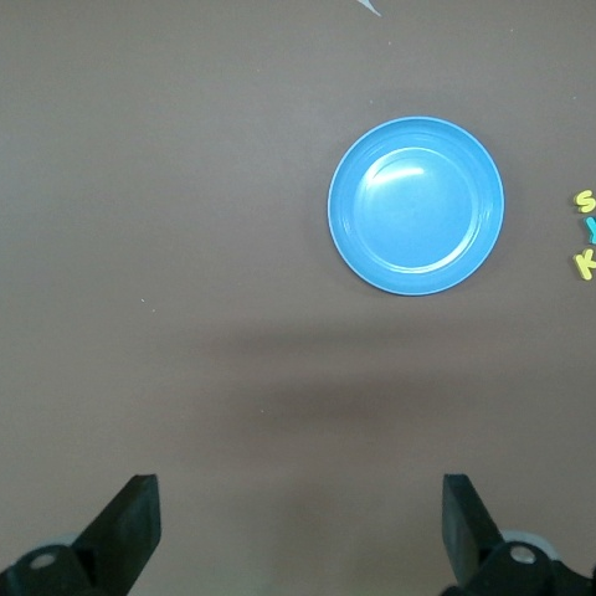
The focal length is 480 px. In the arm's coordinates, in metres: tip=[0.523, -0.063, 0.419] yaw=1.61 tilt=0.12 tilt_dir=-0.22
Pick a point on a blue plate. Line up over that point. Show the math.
Blue plate: at (417, 205)
Where the gripper would land: (335, 282)
Offset right in the picture ≈ 0.097 m
Offset up in the picture ≈ 0.090 m
Picture right, in the arm's axes = (cos(yaw), sin(yaw)) = (cos(1.61), sin(1.61)) = (-0.039, 0.999)
Picture up, in the arm's axes = (-sin(yaw), cos(yaw)) = (-0.999, -0.039)
Move = offset right * picture right + offset up * picture up = 0.097 * (-0.039, 0.999) + 0.090 * (-0.999, -0.039) = (-0.094, 0.093) m
Goal = tip + move = (0.523, -0.063) + (-0.094, 0.093) = (0.429, 0.030) m
Length of the move = sqrt((-0.094)^2 + 0.093^2) = 0.132 m
Lined up already (within 0.02 m)? 0.132 >= 0.02, so no
